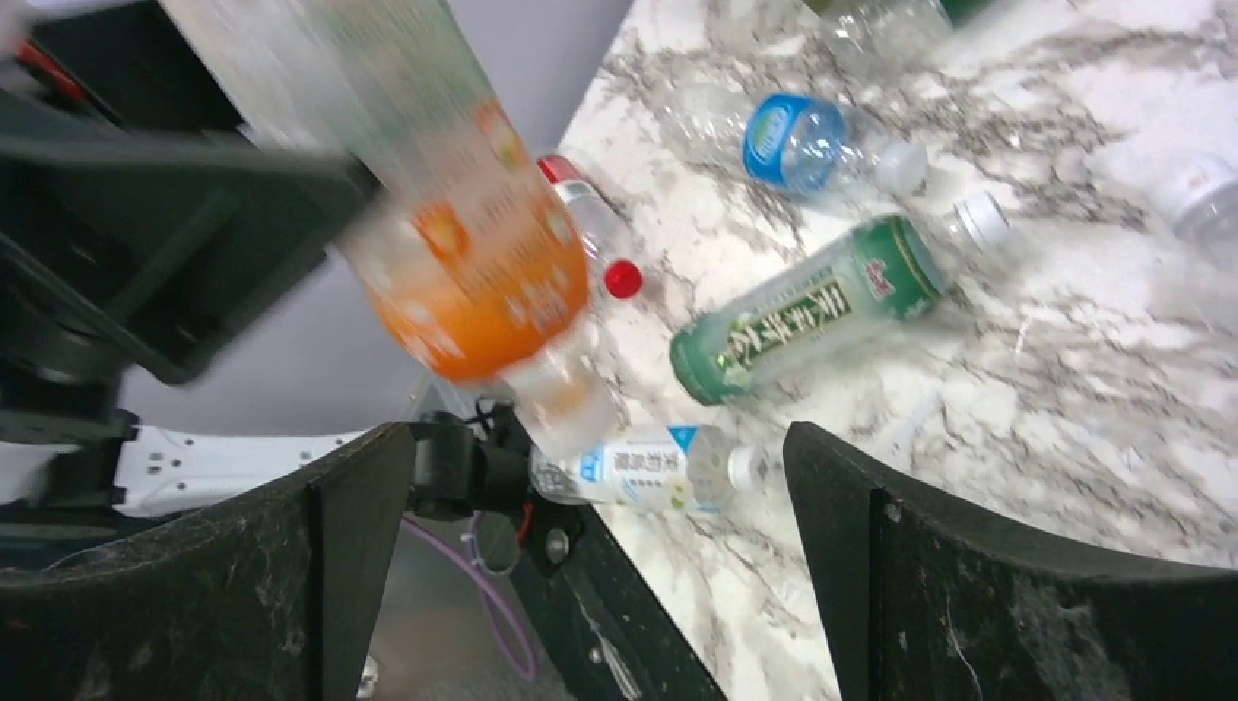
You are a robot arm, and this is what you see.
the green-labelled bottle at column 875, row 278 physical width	2.3 inches
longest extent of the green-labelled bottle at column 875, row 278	8.5 inches
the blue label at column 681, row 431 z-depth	17.5 inches
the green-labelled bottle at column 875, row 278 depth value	14.0 inches
